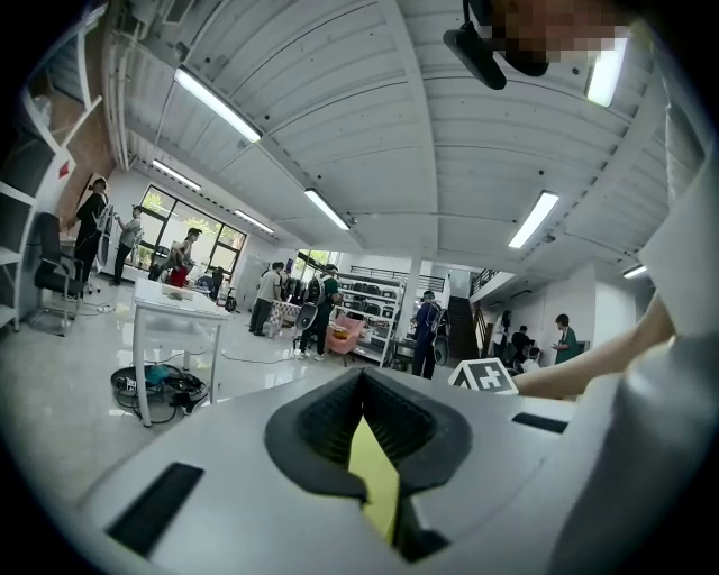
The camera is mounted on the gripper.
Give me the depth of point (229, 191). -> 2.65 m
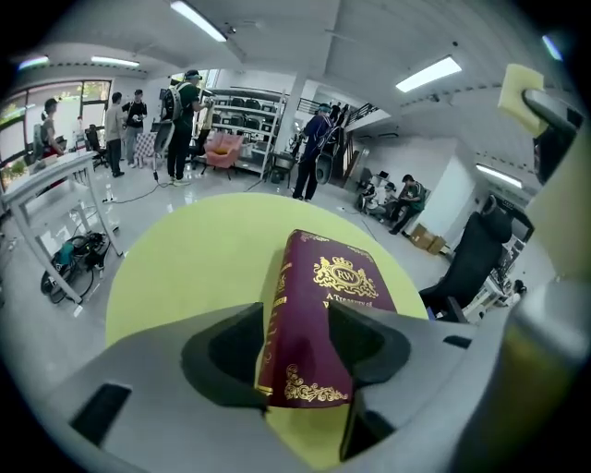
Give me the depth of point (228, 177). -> 2.38 m
